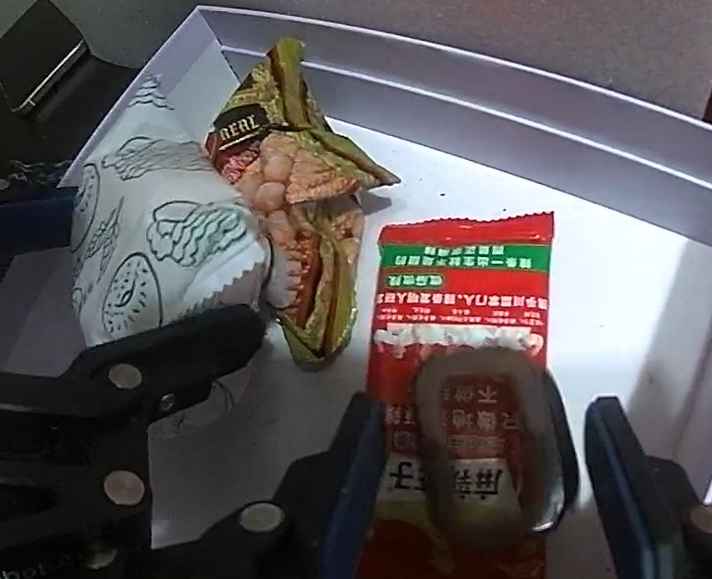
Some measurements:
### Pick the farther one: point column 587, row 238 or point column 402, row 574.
Point column 587, row 238

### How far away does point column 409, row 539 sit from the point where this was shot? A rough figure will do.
Approx. 15 cm

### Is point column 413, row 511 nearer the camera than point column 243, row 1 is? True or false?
True

